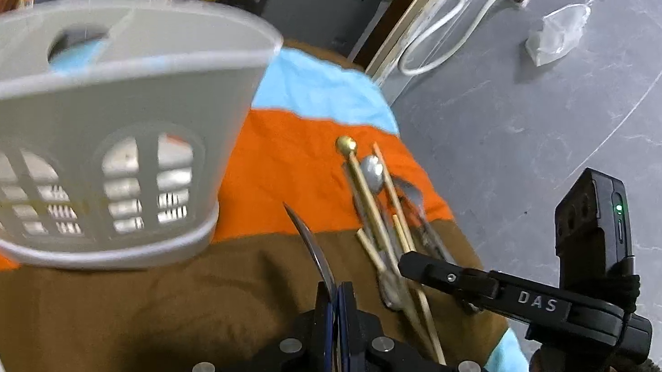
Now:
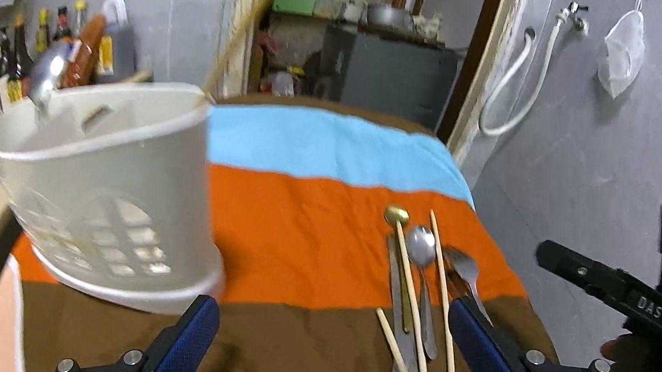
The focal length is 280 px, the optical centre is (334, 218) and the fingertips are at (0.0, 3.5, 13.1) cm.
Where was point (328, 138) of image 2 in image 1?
[276, 70]
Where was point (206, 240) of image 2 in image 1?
[220, 177]
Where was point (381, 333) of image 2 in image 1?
[363, 251]
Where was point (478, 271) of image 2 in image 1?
[422, 198]
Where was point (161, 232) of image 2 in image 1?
[199, 171]
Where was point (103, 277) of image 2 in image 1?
[96, 240]
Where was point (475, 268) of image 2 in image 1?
[420, 194]
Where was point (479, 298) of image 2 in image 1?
[427, 221]
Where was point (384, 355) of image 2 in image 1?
[370, 270]
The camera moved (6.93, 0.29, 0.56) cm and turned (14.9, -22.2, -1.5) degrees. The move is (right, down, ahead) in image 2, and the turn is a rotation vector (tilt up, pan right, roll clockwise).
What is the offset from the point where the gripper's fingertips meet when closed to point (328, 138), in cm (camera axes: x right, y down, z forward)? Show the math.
Same point in image 1: (276, 70)
Lens distortion: too large to triangulate
Estimated depth ~ 35.1 cm
Right of the camera ~ -0.7 cm
Down from the camera ~ -10.4 cm
From the fingertips = (right, down, depth) - fingertips = (-0.7, -10.4, 35.1) - (0.0, 3.5, 13.1) = (-0.7, -13.9, 22.0) cm
Between the fingers? no
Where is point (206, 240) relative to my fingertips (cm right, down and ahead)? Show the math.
Same point in image 1: (220, 177)
Lens distortion: small
Corrected for the turn = (220, 177) rotated by (-14.9, 22.2, 1.5) degrees = (335, 250)
Shift in x = 335 - 206 = 129 px
Pixels from centre = 335 - 334 = 1 px
Depth = (focal length * move right - pixels from centre * move ahead) / shift = (280 * 6.93 - 1 * 0.56) / 129 = (1940.4 - 0.56) / 129 = 1939.84 / 129 = 15.0 cm
Right of the camera ~ -7.4 cm
Down from the camera ~ 1.3 cm
From the fingertips = (right, down, depth) - fingertips = (-7.4, 1.3, 15.0) - (0.0, 3.5, 13.1) = (-7.4, -2.2, 1.9) cm
Between the fingers? no
